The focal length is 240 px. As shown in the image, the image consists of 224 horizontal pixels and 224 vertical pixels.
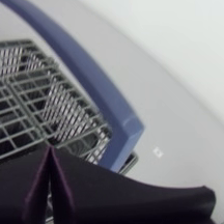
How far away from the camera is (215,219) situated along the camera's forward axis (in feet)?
1.25

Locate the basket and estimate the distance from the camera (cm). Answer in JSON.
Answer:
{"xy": [5, 108], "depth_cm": 21.4}

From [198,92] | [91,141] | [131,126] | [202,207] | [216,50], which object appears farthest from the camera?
[198,92]

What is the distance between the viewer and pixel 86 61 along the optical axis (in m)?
0.14

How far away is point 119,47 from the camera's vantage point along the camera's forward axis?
0.65 m

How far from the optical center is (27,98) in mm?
229

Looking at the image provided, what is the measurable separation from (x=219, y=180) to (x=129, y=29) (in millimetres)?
506

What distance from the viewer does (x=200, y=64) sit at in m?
0.60

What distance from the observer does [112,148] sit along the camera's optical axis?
14.1 cm

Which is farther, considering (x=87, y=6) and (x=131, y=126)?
(x=87, y=6)

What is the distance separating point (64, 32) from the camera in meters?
0.15

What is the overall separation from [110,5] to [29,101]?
1.972 ft

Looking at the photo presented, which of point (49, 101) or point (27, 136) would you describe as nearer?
point (27, 136)

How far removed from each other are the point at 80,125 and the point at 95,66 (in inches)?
4.46

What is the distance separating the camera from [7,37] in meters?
0.48

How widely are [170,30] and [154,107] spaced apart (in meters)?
0.25

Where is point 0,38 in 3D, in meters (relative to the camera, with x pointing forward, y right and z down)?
(0.463, -0.243, -0.163)

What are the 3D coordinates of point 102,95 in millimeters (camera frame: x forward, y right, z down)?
(134, -6, -9)
